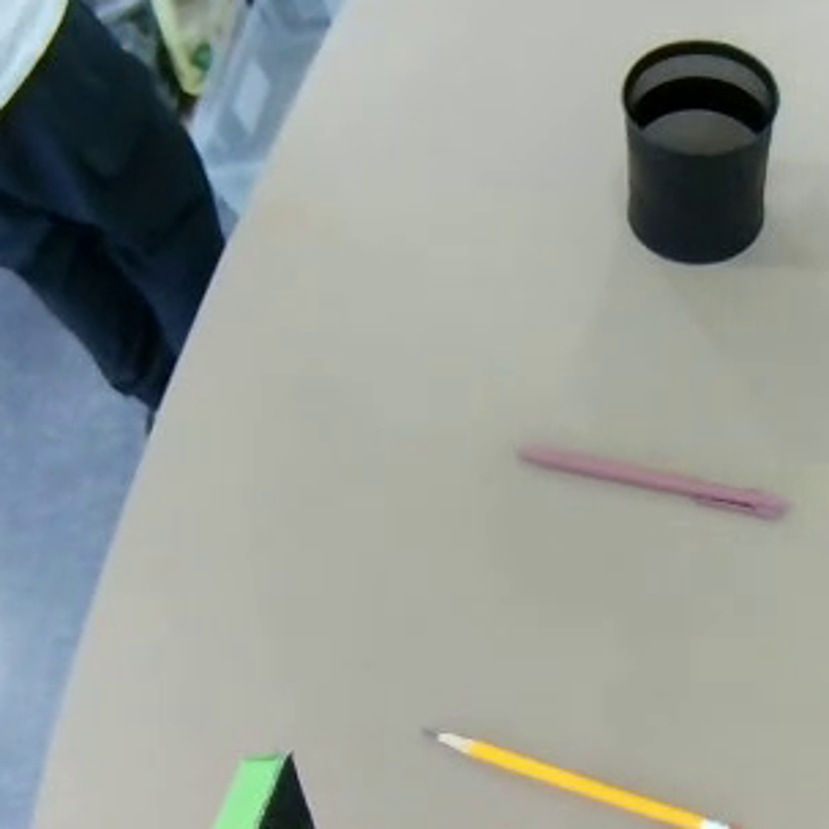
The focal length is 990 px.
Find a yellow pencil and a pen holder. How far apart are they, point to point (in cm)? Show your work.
Yellow pencil: at (470, 748), depth ≈ 46.7 cm
Pen holder: at (702, 102), depth ≈ 52.3 cm
Gap in the image plane ≈ 36.3 cm
Depth gap = 52.3 - 46.7 = 5.6 cm
Straight-line distance = √(gap in the image plane² + depth gap²) = √(36.3² + 5.6²) = 36.7 cm
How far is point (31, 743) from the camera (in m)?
1.457
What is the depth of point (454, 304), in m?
0.566
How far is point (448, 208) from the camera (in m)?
0.592
